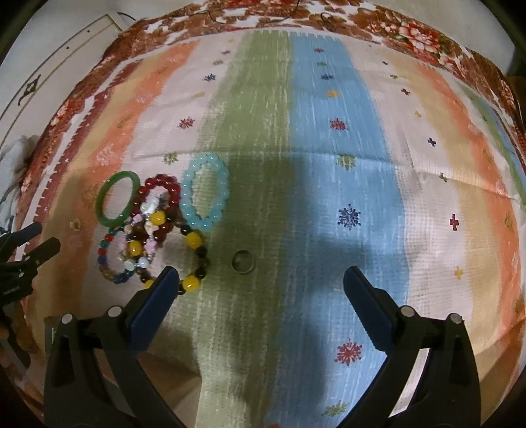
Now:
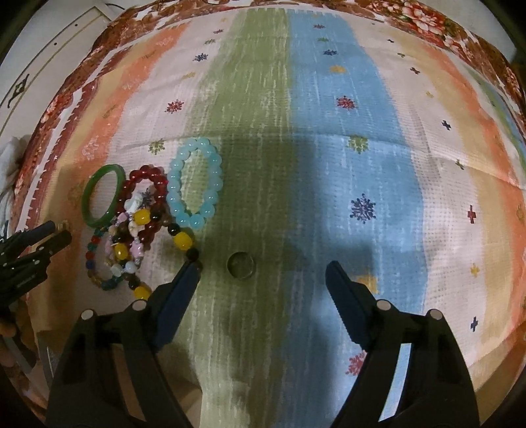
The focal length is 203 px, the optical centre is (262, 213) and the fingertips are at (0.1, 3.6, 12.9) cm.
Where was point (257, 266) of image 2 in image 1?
[256, 262]
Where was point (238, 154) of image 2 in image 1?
[242, 168]
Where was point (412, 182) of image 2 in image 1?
[395, 194]
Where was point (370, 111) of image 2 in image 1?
[360, 132]
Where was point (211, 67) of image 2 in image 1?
[219, 88]
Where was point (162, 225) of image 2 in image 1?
[175, 226]
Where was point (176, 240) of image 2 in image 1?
[187, 239]
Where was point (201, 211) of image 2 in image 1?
[210, 215]
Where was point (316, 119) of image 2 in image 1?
[311, 139]
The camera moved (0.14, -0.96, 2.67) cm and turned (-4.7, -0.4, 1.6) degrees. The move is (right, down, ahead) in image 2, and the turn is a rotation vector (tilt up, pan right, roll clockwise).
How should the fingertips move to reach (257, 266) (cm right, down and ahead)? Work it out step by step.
In image 1: (256, 262)
Lens distortion: small
Without the rotation = (256, 262) rotated by (4.7, 0.4, -1.6) degrees = (259, 245)
Disparity in y = 245 − 266 = -21 px
Pixels from centre = 245 − 213 = 32 px
Depth = (focal length × move down − pixels from centre × move ahead) ÷ disparity = (203 × (-0.96) − 32 × 2.67) ÷ (-21) = (-194.88 − 85.44) ÷ (-21) = -280.32 ÷ (-21) = 13.3 cm
Right of the camera = (x − centre x) × depth ÷ focal length = (257 − 262) × 13.3 ÷ 203 = -0.3 cm
Down from the camera = (y − centre y) × depth ÷ focal length = (266 − 213) × 13.3 ÷ 203 = 3.5 cm
From the fingertips = (right, down, depth) − fingertips = (-0.3, 3.5, 13.3) − (0.1, 3.6, 12.9) = (-0.4, -0.1, 0.4) cm
Between the fingers? yes
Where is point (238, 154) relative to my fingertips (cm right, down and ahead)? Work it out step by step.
In image 1: (242, 168)
Lens distortion: small
Without the rotation = (242, 168) rotated by (4.7, 0.4, -1.6) degrees = (241, 151)
Disparity in x = 241 − 238 = 3 px, too small to triangulate
Depth ≈ 16.5 cm
Right of the camera ≈ -2.1 cm
Down from the camera ≈ -5.0 cm
From the fingertips = (right, down, depth) − fingertips = (-2.1, -5.0, 16.5) − (0.1, 3.6, 12.9) = (-2.2, -8.6, 3.6) cm
Between the fingers? no
